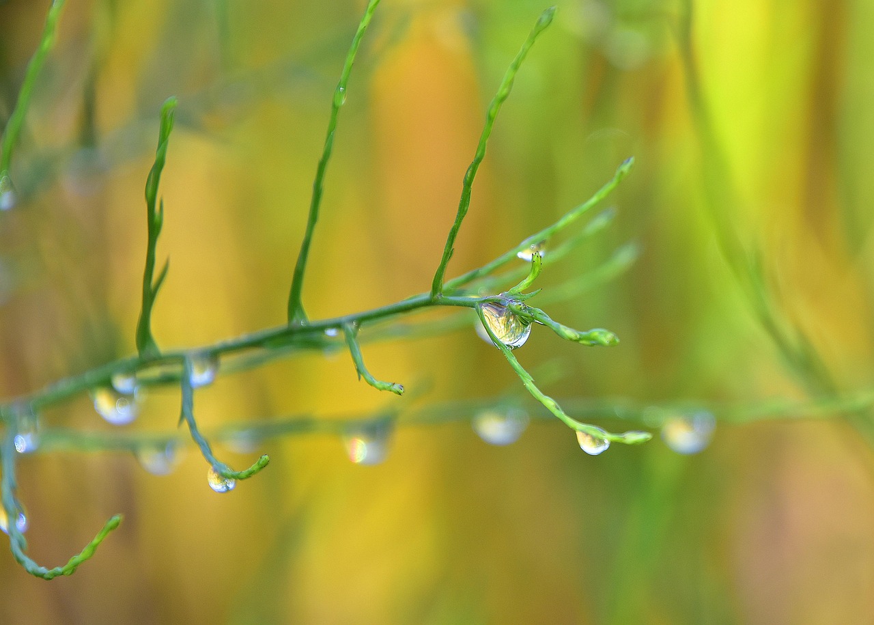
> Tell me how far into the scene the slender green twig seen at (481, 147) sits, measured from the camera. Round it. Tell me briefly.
The distance from the camera to the slender green twig seen at (481, 147) is 6 cm.
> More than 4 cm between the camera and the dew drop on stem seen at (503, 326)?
yes
